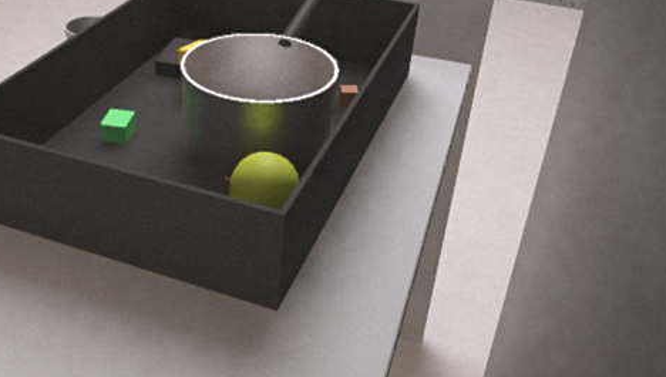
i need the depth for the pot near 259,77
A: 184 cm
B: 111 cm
B
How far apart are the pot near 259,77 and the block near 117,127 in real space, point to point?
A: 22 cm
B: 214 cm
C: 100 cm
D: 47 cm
A
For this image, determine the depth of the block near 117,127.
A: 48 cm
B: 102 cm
B
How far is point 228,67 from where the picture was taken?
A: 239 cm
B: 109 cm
B
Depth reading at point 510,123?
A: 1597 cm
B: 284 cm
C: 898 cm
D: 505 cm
B
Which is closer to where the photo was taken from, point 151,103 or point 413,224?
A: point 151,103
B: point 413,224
B
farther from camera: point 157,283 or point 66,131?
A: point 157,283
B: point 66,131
B
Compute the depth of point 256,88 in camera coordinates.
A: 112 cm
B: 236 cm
A
